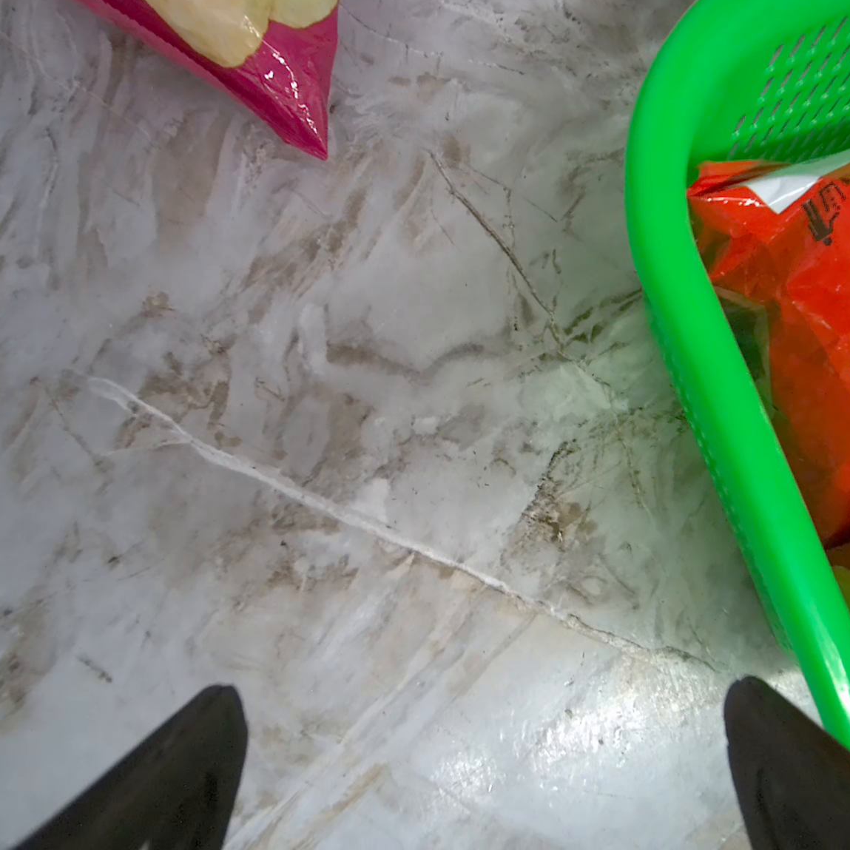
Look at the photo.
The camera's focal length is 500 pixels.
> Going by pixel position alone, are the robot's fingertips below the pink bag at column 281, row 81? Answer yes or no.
Yes.
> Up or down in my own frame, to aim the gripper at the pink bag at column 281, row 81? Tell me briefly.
The gripper should go up.
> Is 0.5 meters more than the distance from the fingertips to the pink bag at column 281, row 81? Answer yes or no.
yes
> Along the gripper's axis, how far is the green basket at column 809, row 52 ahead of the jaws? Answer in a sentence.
Counting only the direction the gripper points, the green basket is ahead of the jaw tips by 0.125 meters.
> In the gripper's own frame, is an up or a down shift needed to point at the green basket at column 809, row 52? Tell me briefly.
The gripper should go up.
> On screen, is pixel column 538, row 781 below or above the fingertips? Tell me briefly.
In the image, pixel column 538, row 781 is below the fingertips.
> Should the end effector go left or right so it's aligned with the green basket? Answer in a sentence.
In this image, the green basket sits on the gripper's right.
